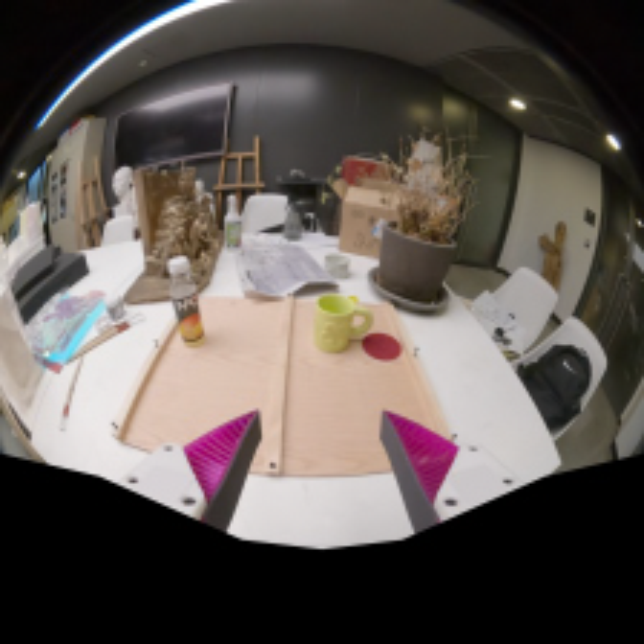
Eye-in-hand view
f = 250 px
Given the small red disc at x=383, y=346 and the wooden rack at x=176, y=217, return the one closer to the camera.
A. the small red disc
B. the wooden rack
A
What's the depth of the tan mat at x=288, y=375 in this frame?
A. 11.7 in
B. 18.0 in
B
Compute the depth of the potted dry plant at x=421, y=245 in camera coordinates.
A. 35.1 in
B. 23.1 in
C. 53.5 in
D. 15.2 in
B
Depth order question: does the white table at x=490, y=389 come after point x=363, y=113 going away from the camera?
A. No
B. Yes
A
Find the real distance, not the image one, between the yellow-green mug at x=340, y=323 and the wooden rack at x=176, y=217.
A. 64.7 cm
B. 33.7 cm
A
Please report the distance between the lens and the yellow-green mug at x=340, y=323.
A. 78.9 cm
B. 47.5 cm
B
